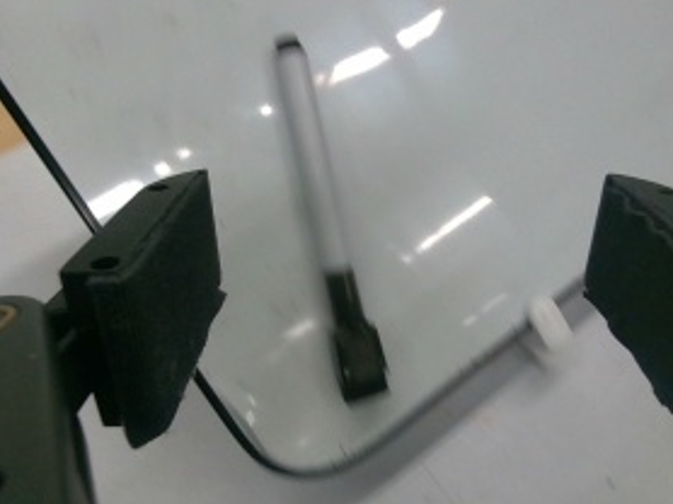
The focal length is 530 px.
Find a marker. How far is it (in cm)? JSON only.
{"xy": [328, 243], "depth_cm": 17.7}
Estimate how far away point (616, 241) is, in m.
0.100
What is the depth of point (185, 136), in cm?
16.4
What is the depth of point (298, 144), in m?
0.175
